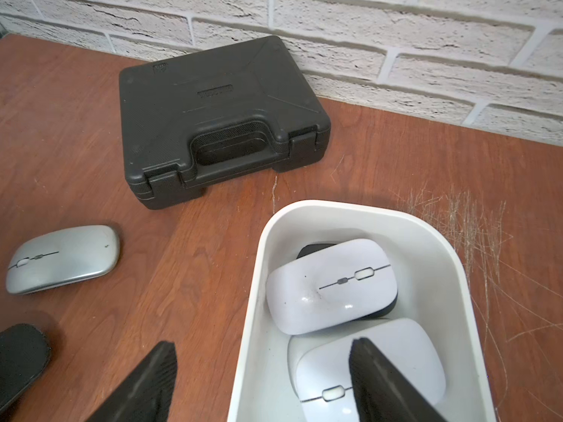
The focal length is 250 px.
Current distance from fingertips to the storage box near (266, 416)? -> 6.2 inches.
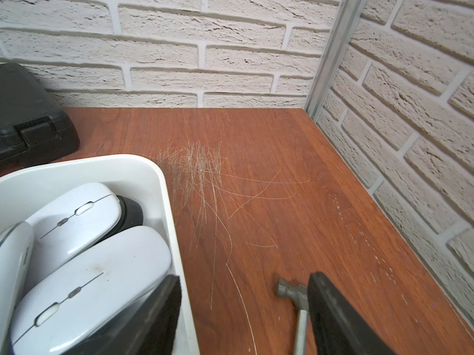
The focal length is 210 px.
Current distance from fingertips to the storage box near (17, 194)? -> 9.9 inches.
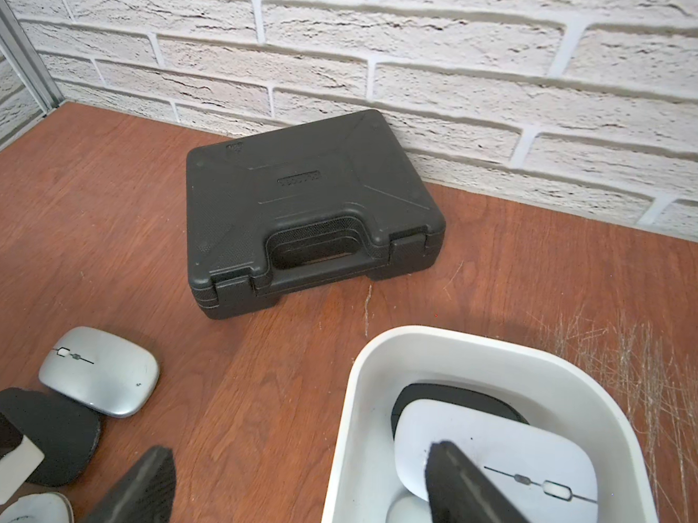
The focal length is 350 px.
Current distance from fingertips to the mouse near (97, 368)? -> 11.2 inches.
